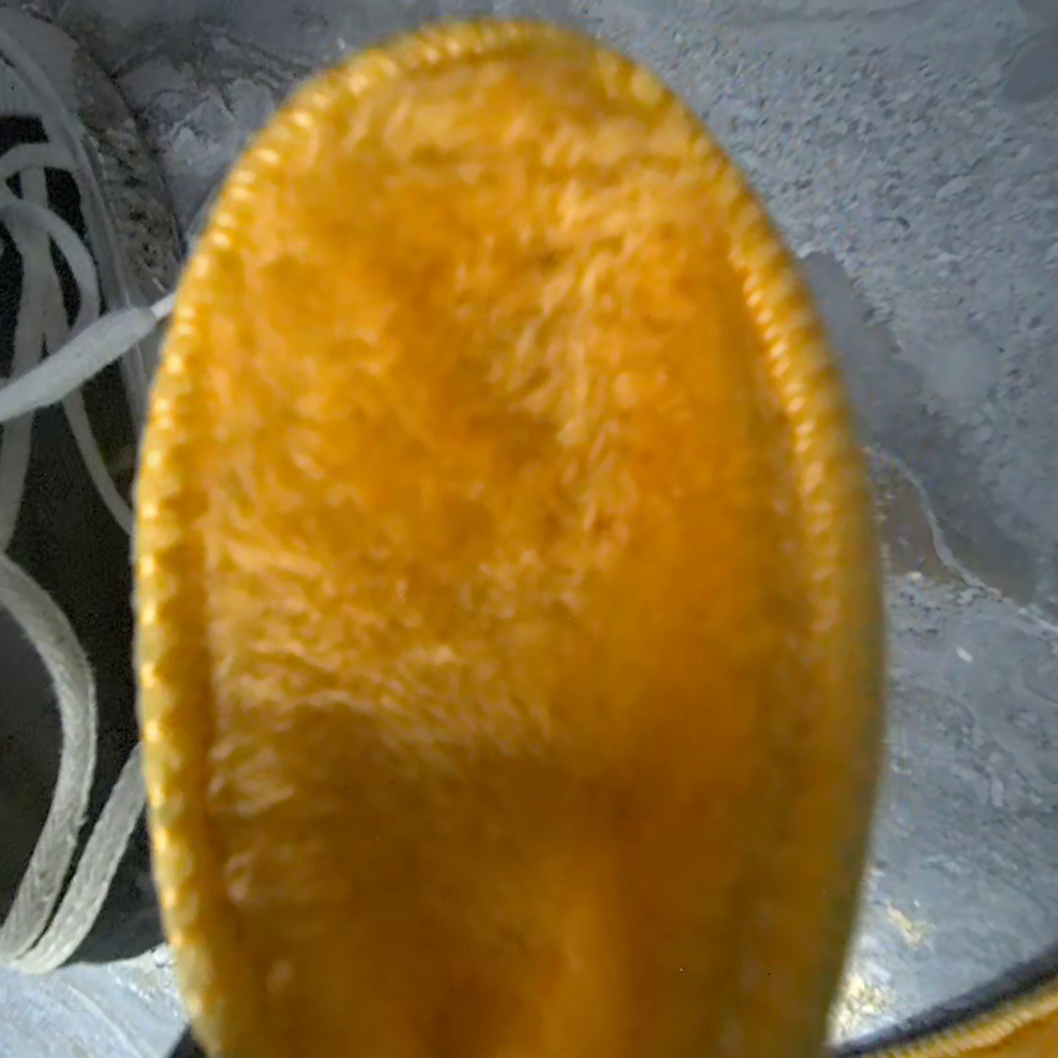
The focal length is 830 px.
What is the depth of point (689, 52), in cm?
19.0
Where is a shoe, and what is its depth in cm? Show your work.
Position in the image: (11, 181)
Endpoints: (10, 964), (22, 14)
Span in the image = sqrt((22 - 10)**2 + (964 - 14)**2) = 950 px
Real span ~ 22.3 cm
Depth = focal length * real span / span in the image = 830 * 22.3 / 950 = 19.5 cm
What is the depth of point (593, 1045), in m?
0.070
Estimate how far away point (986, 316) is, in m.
0.170
